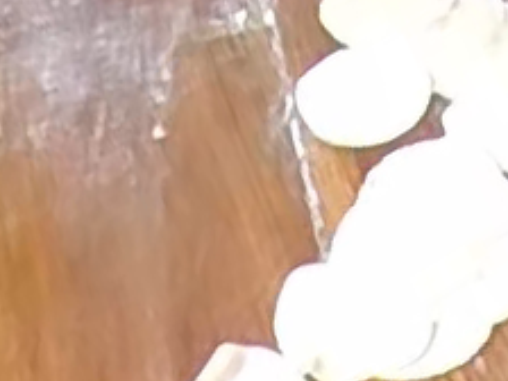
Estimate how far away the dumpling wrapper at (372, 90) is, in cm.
73.1
